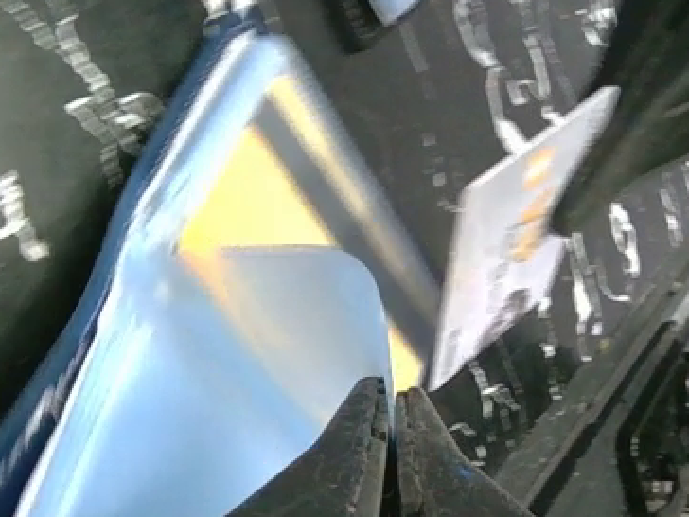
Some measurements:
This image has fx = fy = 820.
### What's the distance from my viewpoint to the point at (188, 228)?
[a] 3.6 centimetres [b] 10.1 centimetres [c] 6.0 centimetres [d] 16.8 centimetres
[d]

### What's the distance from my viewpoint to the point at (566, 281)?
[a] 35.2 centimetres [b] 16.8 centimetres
[a]

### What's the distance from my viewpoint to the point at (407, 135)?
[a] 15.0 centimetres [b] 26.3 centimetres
[b]

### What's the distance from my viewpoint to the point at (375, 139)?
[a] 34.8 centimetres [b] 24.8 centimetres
[b]

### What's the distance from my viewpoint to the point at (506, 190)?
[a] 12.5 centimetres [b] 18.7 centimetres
[b]

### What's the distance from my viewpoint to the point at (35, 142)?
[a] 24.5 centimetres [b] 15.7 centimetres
[b]

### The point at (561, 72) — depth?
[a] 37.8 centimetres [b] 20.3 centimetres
[a]

